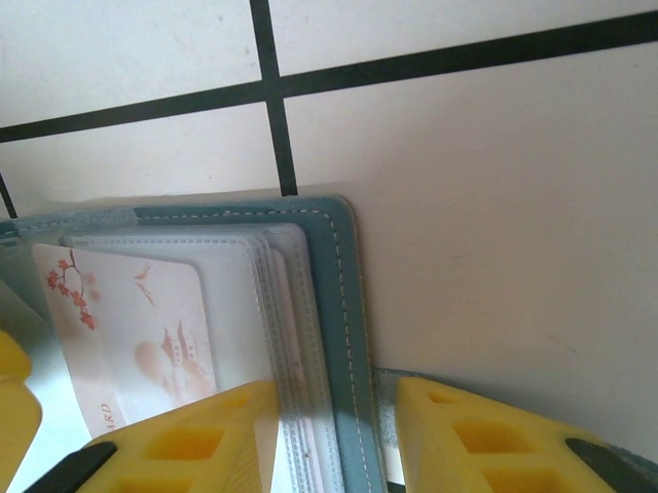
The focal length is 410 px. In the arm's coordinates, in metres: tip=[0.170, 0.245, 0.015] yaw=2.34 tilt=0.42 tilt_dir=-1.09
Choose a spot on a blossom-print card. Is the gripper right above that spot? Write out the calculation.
Blossom-print card: at (129, 313)
Going straight down, the gripper lands at: (337, 400)
Offset right in the picture: about -0.053 m
Offset up in the picture: about 0.015 m
Picture right, in the arm's axes = (cos(yaw), sin(yaw)) = (cos(2.34), sin(2.34)) = (-0.696, 0.718)
Picture up, in the arm's axes = (-sin(yaw), cos(yaw)) = (-0.718, -0.696)
Move = offset right * picture right + offset up * picture up = -0.053 * (-0.696, 0.718) + 0.015 * (-0.718, -0.696) = (0.026, -0.048) m
Goal = tip + move = (0.170, 0.245) + (0.026, -0.048) = (0.196, 0.197) m
Distance to move = sqrt(0.026^2 + (-0.048)^2) = 0.055 m
Lined up (within 0.02 m)? 0.055 >= 0.02, so no
